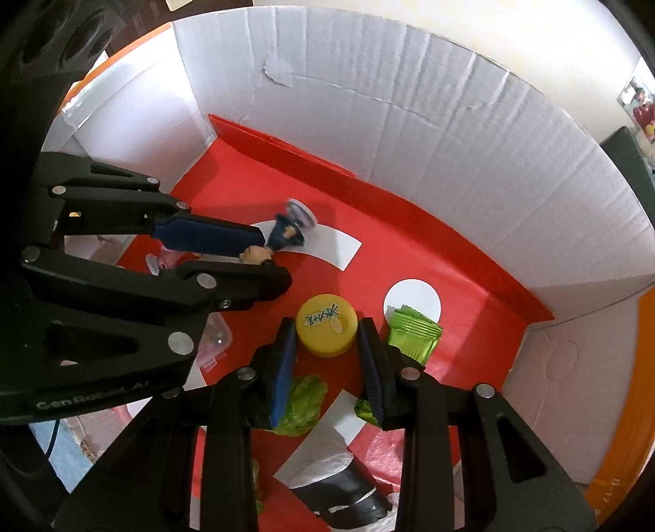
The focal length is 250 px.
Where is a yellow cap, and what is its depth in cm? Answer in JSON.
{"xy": [325, 327], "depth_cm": 11.2}
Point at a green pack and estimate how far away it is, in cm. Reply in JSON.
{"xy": [413, 335], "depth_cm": 11.6}
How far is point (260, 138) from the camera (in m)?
0.147
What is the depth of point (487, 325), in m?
0.126
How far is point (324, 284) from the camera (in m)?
0.139
